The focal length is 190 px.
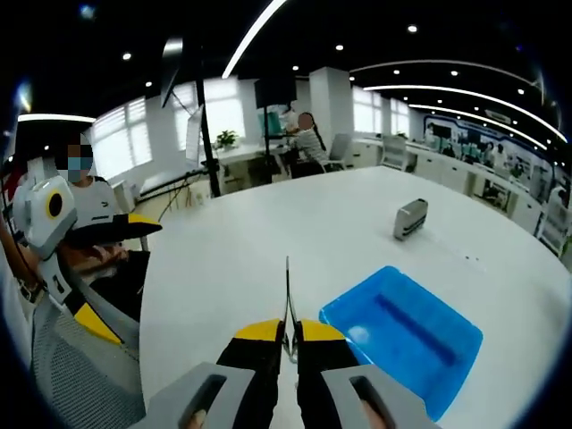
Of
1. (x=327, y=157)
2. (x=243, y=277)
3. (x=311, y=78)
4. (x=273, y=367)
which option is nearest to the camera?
(x=273, y=367)

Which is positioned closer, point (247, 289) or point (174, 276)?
point (247, 289)

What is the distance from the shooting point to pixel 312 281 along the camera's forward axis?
280mm

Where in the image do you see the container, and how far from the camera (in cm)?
[421, 354], 14.3 cm

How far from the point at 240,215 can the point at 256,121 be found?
4.219m

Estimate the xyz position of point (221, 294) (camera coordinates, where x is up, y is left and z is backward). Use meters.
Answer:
(-0.100, 0.102, -0.264)

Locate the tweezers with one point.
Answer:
[288, 284]

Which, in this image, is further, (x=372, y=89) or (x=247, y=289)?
(x=372, y=89)

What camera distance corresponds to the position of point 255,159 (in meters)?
2.421

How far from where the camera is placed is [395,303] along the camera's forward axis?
208 mm

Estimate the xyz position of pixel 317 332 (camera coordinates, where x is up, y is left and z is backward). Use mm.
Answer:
(-51, -15, -82)

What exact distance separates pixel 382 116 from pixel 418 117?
174.7 centimetres

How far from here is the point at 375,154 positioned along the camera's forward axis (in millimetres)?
2684

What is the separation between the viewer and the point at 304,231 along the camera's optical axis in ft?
1.329

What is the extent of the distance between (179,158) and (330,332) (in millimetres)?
4340

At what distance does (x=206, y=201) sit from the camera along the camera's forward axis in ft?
1.861

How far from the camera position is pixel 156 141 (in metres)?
2.962

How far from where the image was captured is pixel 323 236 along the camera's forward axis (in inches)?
15.11

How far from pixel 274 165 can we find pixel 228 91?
8.957 feet
